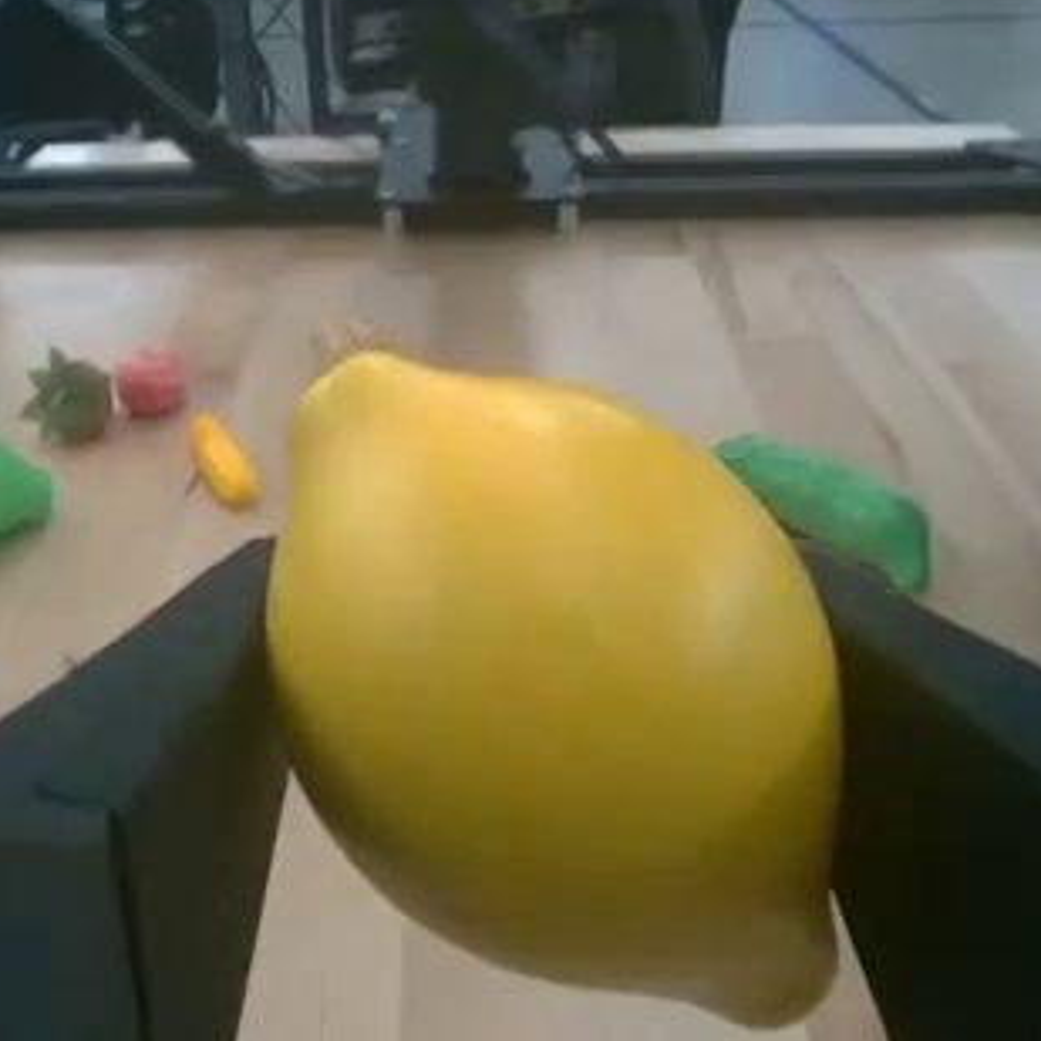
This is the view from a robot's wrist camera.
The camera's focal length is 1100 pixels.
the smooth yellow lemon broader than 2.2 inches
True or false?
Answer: False
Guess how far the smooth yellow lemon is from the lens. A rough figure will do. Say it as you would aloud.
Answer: Three inches
